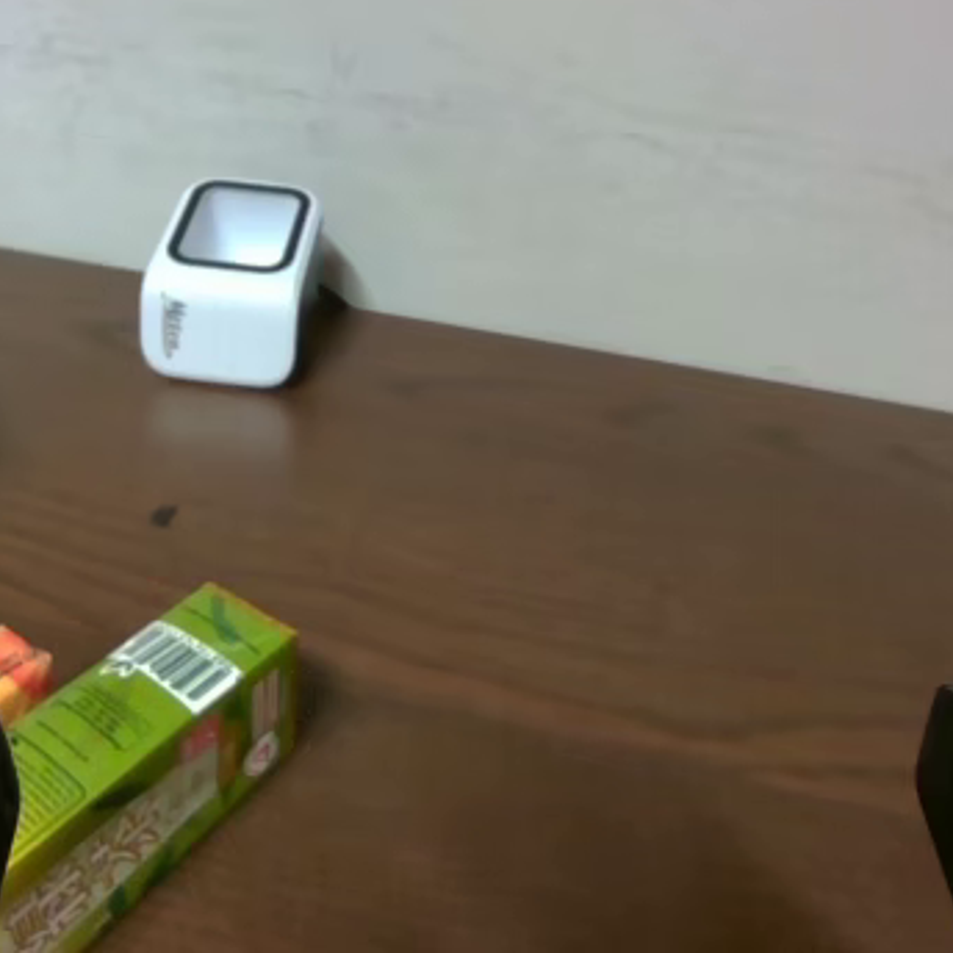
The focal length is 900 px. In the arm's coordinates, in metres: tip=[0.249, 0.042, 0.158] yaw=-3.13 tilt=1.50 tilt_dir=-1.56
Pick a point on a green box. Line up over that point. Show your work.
Green box: pixel (137, 746)
Going straight down, the gripper lands: below the image
Error right in the image ~ -0.069 m
Error up in the image ~ 0.091 m
Image right, in the arm's axes = (cos(yaw), sin(yaw)) = (cos(-3.13), sin(-3.13)) = (-1.000, -0.012)
Image up, in the arm's axes = (-sin(yaw), cos(yaw)) = (0.012, -1.000)
Move = error right * image right + error up * image up = -0.069 * (-1.000, -0.012) + 0.091 * (0.012, -1.000) = (0.070, -0.090) m
New position = tip + move = (0.249, 0.042) + (0.070, -0.090) = (0.319, -0.048) m
Length of the move = sqrt(0.070**2 + (-0.090)**2) = 0.114 m
Lined up to begin with (within 0.02 m)? 0.114 >= 0.02, so no
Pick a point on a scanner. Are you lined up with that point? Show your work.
Scanner: pixel (231, 283)
Going straight down, the gripper lands: below the image
Error right in the image ~ -0.112 m
Error up in the image ~ 0.392 m
Image right, in the arm's axes = (cos(yaw), sin(yaw)) = (cos(-3.13), sin(-3.13)) = (-1.000, -0.012)
Image up, in the arm's axes = (-sin(yaw), cos(yaw)) = (0.012, -1.000)
Move = error right * image right + error up * image up = -0.112 * (-1.000, -0.012) + 0.392 * (0.012, -1.000) = (0.117, -0.391) m
New position = tip + move = (0.249, 0.042) + (0.117, -0.391) = (0.366, -0.349) m
Length of the move = sqrt(0.117**2 + (-0.391)**2) = 0.408 m
Lined up (within 0.02 m)? 0.408 >= 0.02, so no
